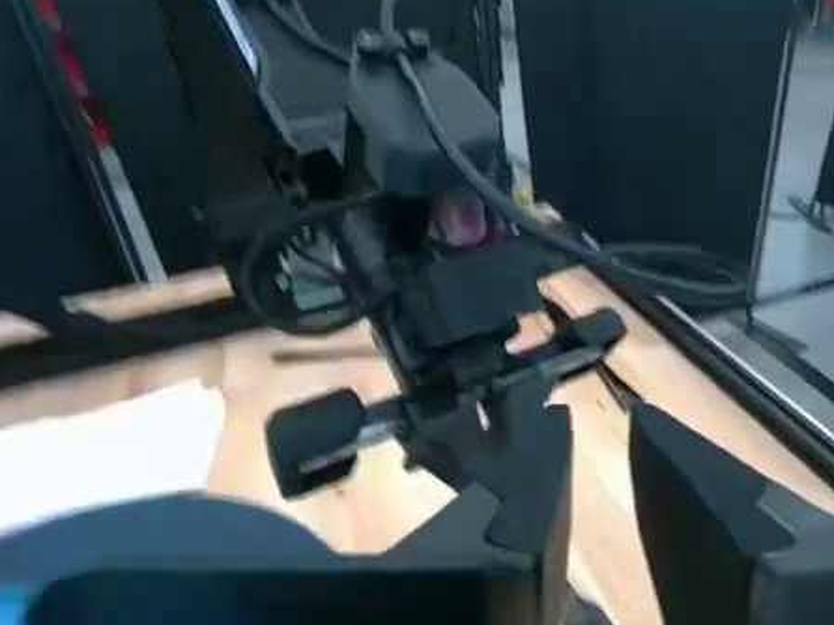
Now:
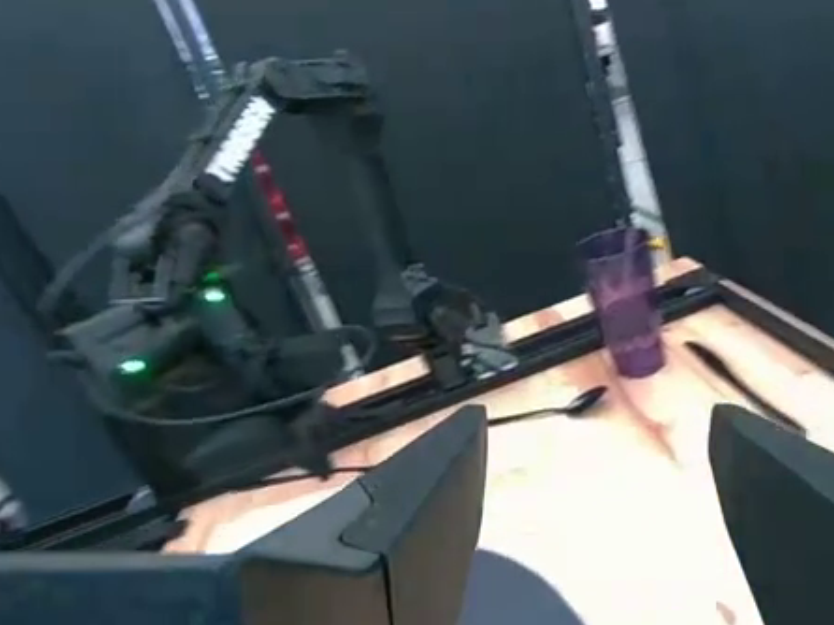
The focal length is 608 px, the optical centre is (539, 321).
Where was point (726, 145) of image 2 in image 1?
[606, 103]
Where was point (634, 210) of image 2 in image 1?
[505, 154]
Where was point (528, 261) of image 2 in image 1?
hidden
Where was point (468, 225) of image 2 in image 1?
hidden
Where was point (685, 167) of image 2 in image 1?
[563, 118]
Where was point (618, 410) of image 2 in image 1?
hidden
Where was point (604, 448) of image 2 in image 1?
hidden
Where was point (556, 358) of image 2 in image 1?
hidden
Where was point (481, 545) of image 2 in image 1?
[267, 507]
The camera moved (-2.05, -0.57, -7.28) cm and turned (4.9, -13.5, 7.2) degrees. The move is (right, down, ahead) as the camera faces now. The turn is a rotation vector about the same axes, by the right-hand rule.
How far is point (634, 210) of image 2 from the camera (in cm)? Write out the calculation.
Same point in image 1: (505, 154)
Lens distortion: small
Without the rotation = (505, 154) rotated by (-4.9, 13.5, -7.2) degrees = (631, 204)
Shift in y = 204 - 210 = -6 px, too small to triangulate
Estimated depth ≈ 163.2 cm
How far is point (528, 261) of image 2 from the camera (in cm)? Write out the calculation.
Same point in image 1: hidden, so can't triangulate
Estimated depth ≈ 156.8 cm
